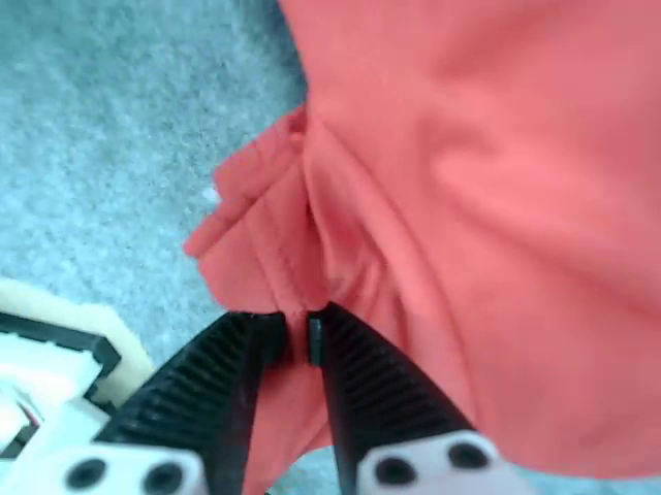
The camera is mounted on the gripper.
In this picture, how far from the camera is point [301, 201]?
Somewhere near 0.131m.

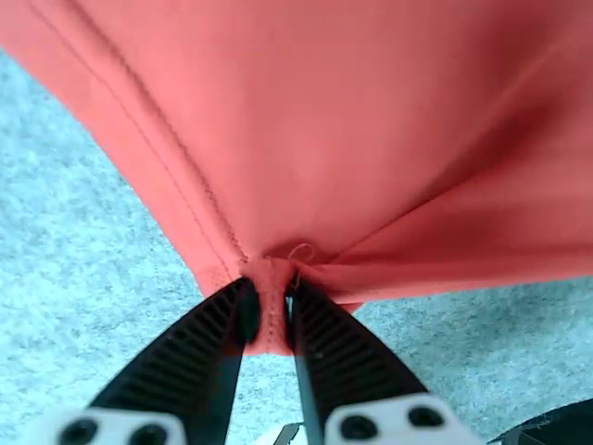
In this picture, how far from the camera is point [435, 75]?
Somewhere near 0.108m.

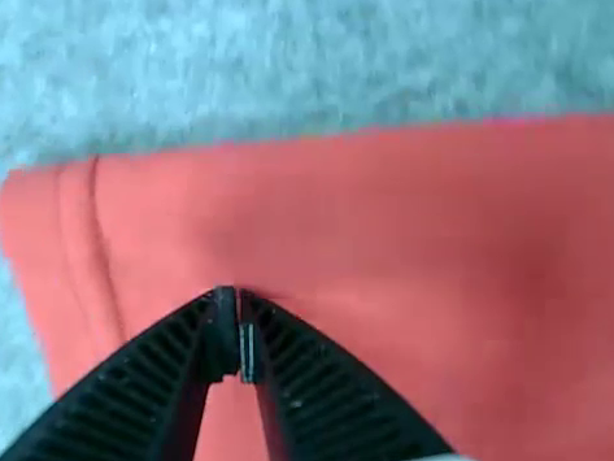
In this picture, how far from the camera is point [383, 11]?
Somewhere near 0.118m.

